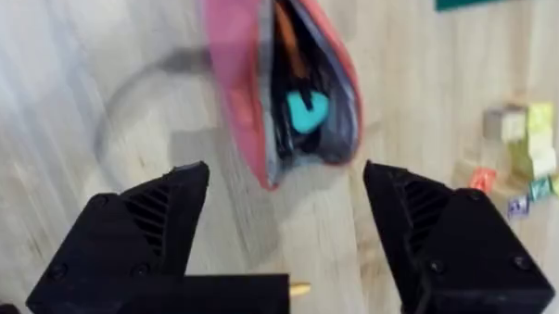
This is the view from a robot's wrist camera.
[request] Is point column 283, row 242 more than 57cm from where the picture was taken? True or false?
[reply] False.
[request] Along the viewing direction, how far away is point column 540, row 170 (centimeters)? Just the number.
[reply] 39.6
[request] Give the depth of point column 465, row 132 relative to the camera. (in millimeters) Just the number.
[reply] 397
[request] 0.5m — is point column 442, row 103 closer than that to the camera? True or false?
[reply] True.
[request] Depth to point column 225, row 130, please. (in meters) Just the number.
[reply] 0.347
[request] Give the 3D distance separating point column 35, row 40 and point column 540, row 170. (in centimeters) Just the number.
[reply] 54.3
